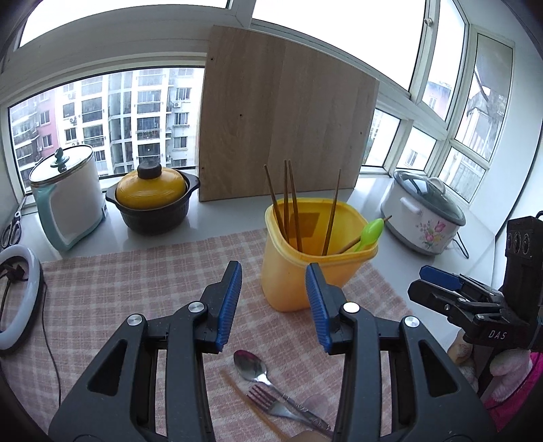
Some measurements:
**Question:** What's the length of the vector from the white flowered rice cooker located at (x=424, y=218) to the wooden board located at (x=285, y=122), in centimeters? Roughly is fine.
**Answer:** I'd say 42 cm.

**Question:** What's the length of the vector from the pink checked cloth located at (x=143, y=282) to the metal spoon located at (x=251, y=366), in centimeters? Roughly is fine.
**Answer:** I'd say 21 cm.

**Question:** What's the length of the vector from the green plastic spoon located at (x=370, y=233) to the surface at (x=190, y=265), in centimeters? Roughly is fine.
**Answer:** I'd say 29 cm.

**Question:** What's the length of the vector from the surface at (x=158, y=91) to the surface at (x=132, y=252), in centimeters? Roughly is fine.
**Answer:** I'd say 38 cm.

**Question:** What's the length of the vector from the yellow lid located at (x=153, y=199) to the surface at (x=251, y=362), in centimeters? Roughly is fine.
**Answer:** I'd say 30 cm.

**Question:** What's the length of the vector from the surface at (x=165, y=116) to the surface at (x=260, y=235), in centimeters? Roughly is fine.
**Answer:** I'd say 39 cm.

**Question:** From this vantage point, how far off is the surface at (x=165, y=116), in centimeters? Roughly is fine.
**Answer:** About 45 cm from the camera.

**Question:** which is deeper the yellow lid located at (x=153, y=199) or the wooden board located at (x=285, y=122)
**Answer:** The more distant is the wooden board.

